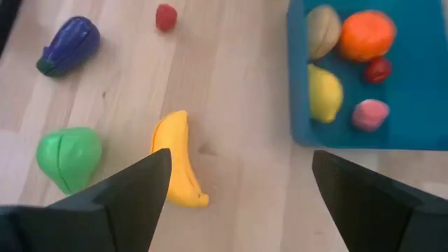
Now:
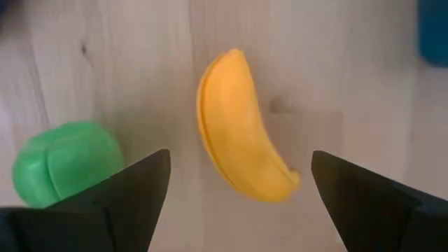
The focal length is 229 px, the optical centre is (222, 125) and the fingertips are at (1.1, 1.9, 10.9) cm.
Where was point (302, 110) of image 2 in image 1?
[219, 155]
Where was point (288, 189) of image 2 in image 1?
[200, 203]
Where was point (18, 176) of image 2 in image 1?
[41, 146]
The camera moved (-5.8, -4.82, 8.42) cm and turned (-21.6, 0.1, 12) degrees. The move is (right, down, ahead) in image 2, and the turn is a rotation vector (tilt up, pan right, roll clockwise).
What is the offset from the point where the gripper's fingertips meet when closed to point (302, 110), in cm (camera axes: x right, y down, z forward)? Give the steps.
Match in image 1: (219, 155)
Lens distortion: small
Without the rotation = (219, 155) rotated by (21.6, -0.1, -12) degrees = (216, 68)
Disparity in x = 216 - 302 = -86 px
Pixels from centre = 216 - 222 = -6 px
Depth = (focal length * move right - pixels from centre * move ahead) / disparity = (229 * (-5.8) - (-6) * 8.42) / (-86) = (-1328.2 - (-50.52)) / (-86) = -1277.68 / (-86) = 14.9 cm
Right of the camera = (x - centre x) * depth / focal length = (302 - 222) * 14.9 / 229 = 5.2 cm
Down from the camera = (y - centre y) * depth / focal length = (110 - 125) * 14.9 / 229 = -1.0 cm
From the fingertips = (right, down, depth) - fingertips = (5.2, -1.0, 14.9) - (1.1, 1.9, 10.9) = (4.1, -2.9, 4.0) cm
Is that point where the fingertips would close? no
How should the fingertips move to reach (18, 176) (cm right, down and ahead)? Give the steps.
Match in image 1: (41, 146)
Lens distortion: small
Without the rotation = (41, 146) rotated by (21.6, -0.1, -12) degrees = (39, 97)
Disparity in y = 97 - 176 = -79 px
Pixels from centre = 97 - 125 = -28 px
Depth = (focal length * move down - pixels from centre * move ahead) / disparity = (229 * (-4.82) - (-28) * 8.42) / (-79) = (-1103.78 - (-235.76)) / (-79) = -868.02 / (-79) = 11.0 cm
Right of the camera = (x - centre x) * depth / focal length = (18 - 222) * 11.0 / 229 = -9.8 cm
Down from the camera = (y - centre y) * depth / focal length = (176 - 125) * 11.0 / 229 = 2.4 cm
From the fingertips = (right, down, depth) - fingertips = (-9.8, 2.4, 11.0) - (1.1, 1.9, 10.9) = (-10.9, 0.5, 0.1) cm
Is that point where the fingertips would close? no
